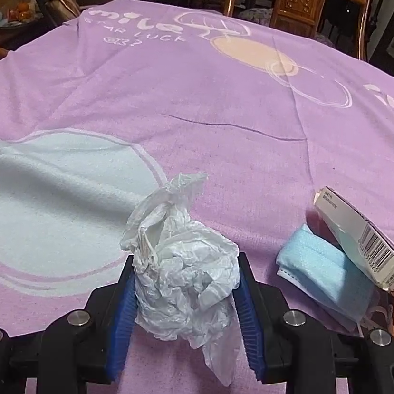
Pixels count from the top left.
- distance from camera to the crumpled white bag at pixel (x=187, y=279): 10.3 cm.
- pixel (x=197, y=102)/pixel (x=120, y=254) farther from lens: Pixel (x=197, y=102).
- the crumpled white bag at pixel (x=187, y=279) to the blue mask at pixel (x=323, y=272) dist: 8.5 cm.
- the small box at pixel (x=372, y=246) z distance from camera: 12.7 cm.
- sensor-to-pixel (x=263, y=248) distance: 18.1 cm.
- the small box at pixel (x=372, y=246) / pixel (x=256, y=197) distance: 10.3 cm.
- pixel (x=347, y=323) distance from viewpoint: 14.4 cm.
